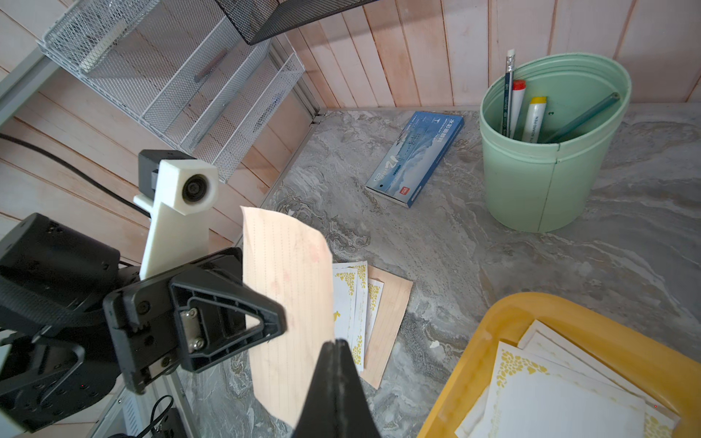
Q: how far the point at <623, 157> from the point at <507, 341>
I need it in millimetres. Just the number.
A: 263
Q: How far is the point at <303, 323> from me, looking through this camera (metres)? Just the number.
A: 0.141
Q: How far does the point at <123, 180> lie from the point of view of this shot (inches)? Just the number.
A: 19.5
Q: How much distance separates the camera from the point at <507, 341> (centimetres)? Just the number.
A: 26.9
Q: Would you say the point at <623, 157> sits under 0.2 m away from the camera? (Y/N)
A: N
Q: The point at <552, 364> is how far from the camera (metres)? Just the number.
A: 0.244
